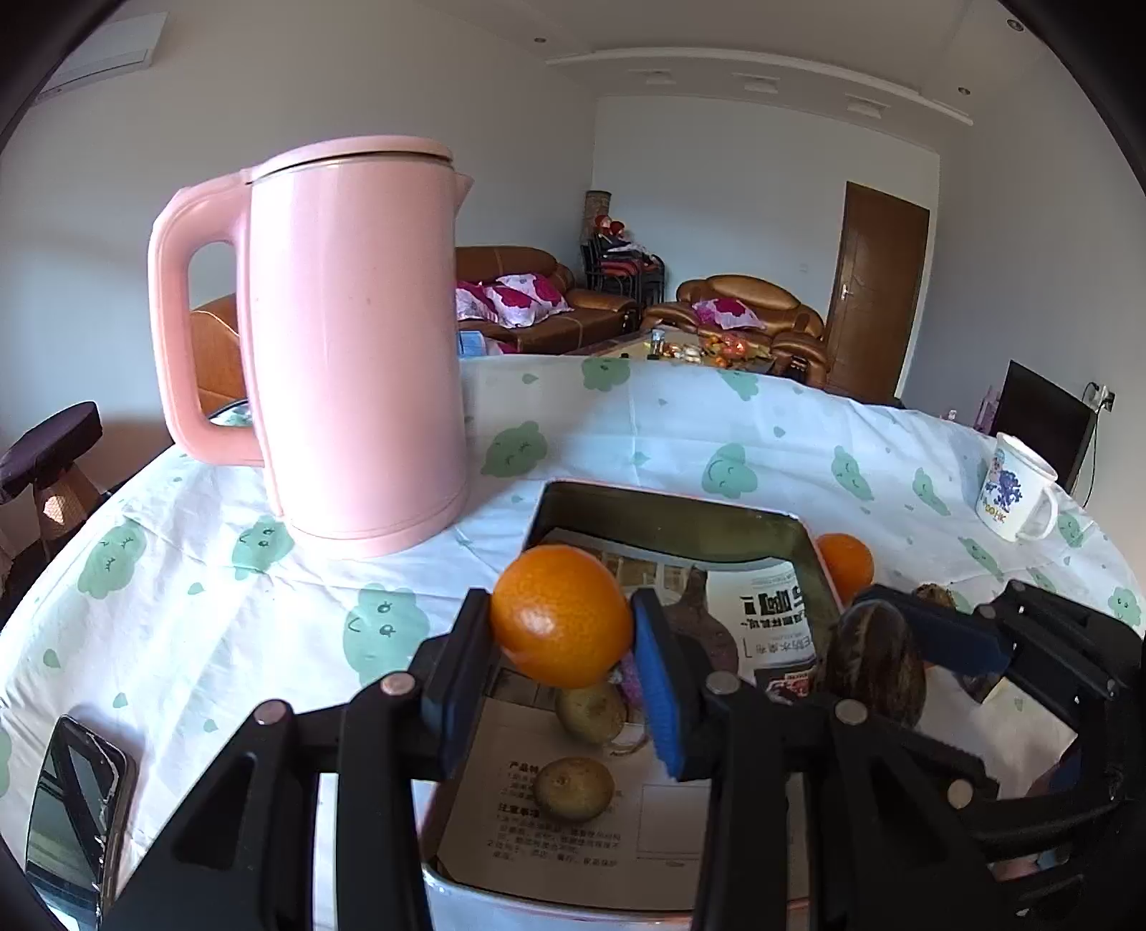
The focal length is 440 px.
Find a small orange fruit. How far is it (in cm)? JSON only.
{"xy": [559, 609], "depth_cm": 10.2}
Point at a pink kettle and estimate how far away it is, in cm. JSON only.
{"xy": [340, 230], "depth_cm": 15.6}
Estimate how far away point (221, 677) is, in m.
0.150
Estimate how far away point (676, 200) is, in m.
3.530
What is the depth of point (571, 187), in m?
3.605
